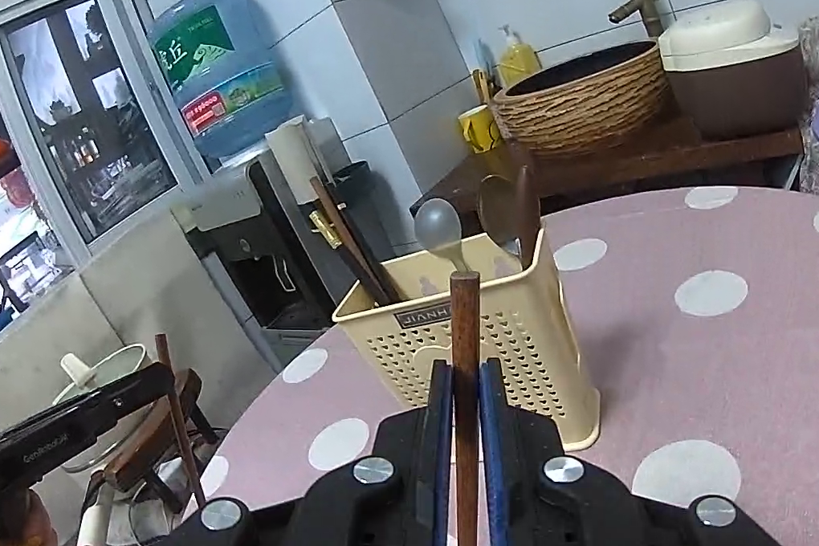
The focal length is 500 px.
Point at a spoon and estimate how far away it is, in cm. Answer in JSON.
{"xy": [496, 199], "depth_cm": 31.1}
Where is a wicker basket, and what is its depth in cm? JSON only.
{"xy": [576, 116], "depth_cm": 82.2}
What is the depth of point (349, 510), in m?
0.07
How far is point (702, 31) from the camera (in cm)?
60.1
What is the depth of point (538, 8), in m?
1.14
